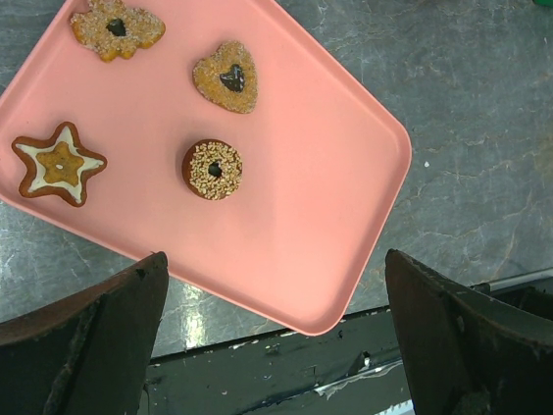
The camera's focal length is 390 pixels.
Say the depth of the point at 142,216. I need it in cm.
approx. 27.2 centimetres

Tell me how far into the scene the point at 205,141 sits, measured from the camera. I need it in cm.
approx. 27.7 centimetres

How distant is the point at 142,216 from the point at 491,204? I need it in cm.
approx. 42.8 centimetres

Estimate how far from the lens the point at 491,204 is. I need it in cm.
approx. 48.7 centimetres

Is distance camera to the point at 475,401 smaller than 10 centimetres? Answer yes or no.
yes

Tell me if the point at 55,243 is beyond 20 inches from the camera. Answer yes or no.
no

